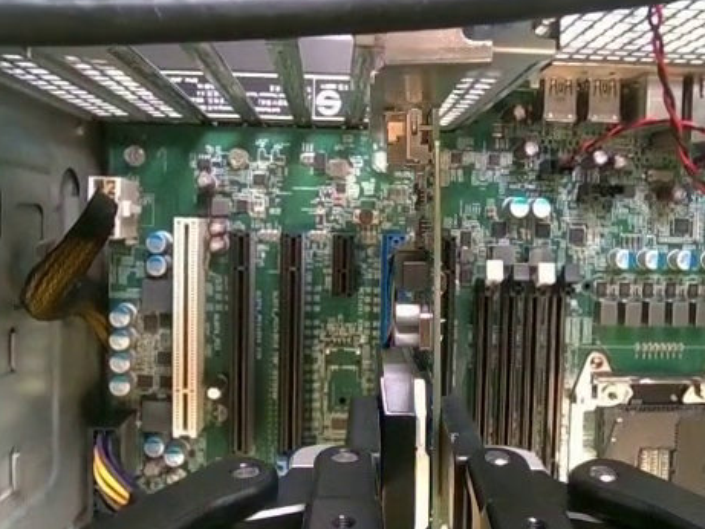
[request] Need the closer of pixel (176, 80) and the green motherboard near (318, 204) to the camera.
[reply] pixel (176, 80)
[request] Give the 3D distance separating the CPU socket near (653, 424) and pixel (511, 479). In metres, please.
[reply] 0.184 m
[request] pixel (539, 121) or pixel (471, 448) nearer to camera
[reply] pixel (471, 448)
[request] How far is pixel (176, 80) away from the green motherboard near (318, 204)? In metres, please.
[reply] 0.086 m
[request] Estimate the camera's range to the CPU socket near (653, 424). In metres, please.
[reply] 0.254 m
